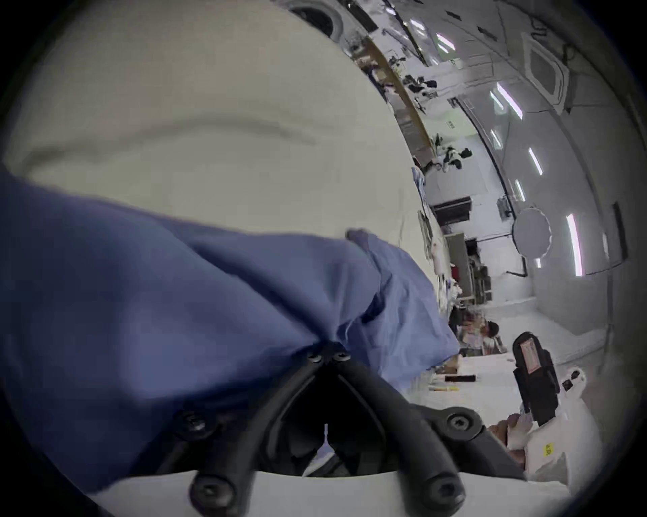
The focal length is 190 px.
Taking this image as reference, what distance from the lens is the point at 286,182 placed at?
0.112 metres

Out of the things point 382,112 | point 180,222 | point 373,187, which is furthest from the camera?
point 382,112

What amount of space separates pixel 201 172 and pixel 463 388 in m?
4.187

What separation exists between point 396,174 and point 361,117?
141 mm

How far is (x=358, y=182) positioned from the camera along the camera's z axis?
0.198 m

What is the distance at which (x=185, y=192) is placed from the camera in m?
0.064

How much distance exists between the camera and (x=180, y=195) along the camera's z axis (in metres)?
0.062

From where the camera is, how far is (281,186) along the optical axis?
0.356ft

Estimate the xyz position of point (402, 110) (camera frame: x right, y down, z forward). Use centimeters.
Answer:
(186.5, -351.7, 339.6)

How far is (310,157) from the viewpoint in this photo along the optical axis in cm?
13.5

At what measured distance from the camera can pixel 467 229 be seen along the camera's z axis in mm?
5812

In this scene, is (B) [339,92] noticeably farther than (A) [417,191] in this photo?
No

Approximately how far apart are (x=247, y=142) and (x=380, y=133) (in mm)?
409

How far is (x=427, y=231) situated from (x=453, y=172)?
14.692 ft

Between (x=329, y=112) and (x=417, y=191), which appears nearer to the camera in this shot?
(x=329, y=112)

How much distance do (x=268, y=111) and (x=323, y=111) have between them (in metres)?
0.099

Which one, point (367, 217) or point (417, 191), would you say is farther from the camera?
point (417, 191)

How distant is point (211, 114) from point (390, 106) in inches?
180.90

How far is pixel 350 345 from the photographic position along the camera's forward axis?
0.492ft

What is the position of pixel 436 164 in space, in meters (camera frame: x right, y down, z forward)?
(2.299, -1.937, 3.180)

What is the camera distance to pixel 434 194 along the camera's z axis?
399.9 centimetres

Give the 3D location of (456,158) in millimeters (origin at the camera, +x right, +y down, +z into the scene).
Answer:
(2580, -1967, 2809)

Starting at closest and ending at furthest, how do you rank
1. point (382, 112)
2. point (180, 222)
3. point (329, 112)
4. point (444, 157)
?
1. point (180, 222)
2. point (329, 112)
3. point (382, 112)
4. point (444, 157)
